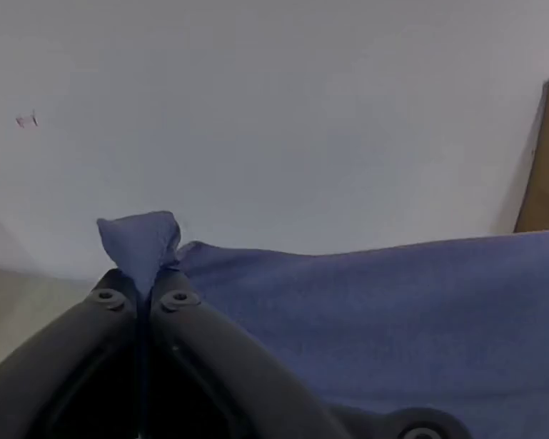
The spot at 305,82 has a depth from the camera of seventy-seven centimetres.
The spot at 215,21 appears at a camera distance of sixty-eight centimetres.
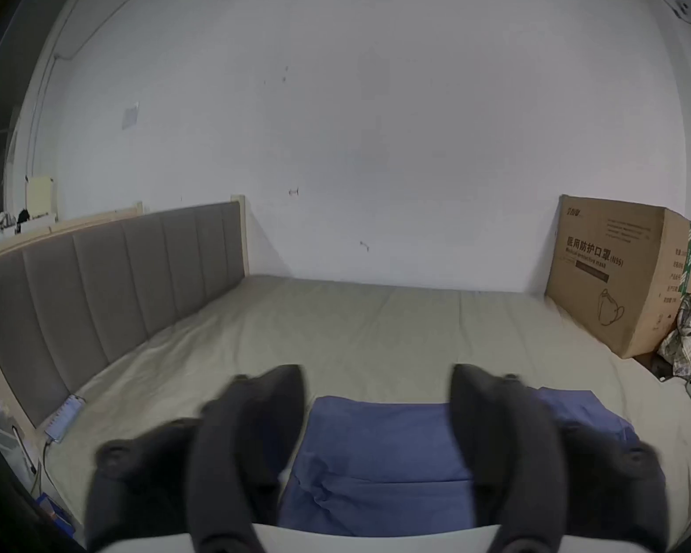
The spot at 500,298 has a depth from the camera of ninety-two centimetres.
The spot at 552,355 appears at a camera distance of fifty-three centimetres.
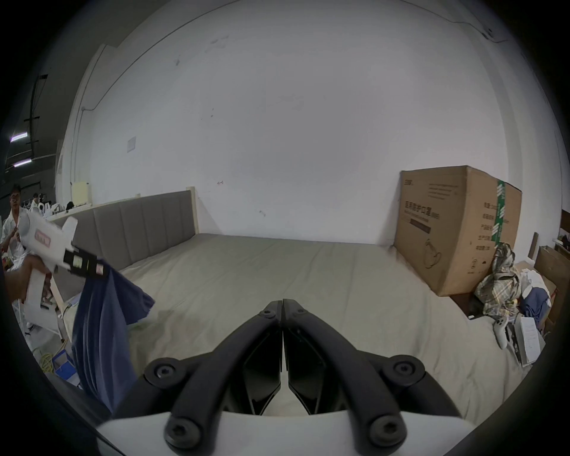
The spot at 226,316 has a depth from the camera of forty-four centimetres.
The spot at 184,174 appears at a camera distance of one hundred twenty-one centimetres.
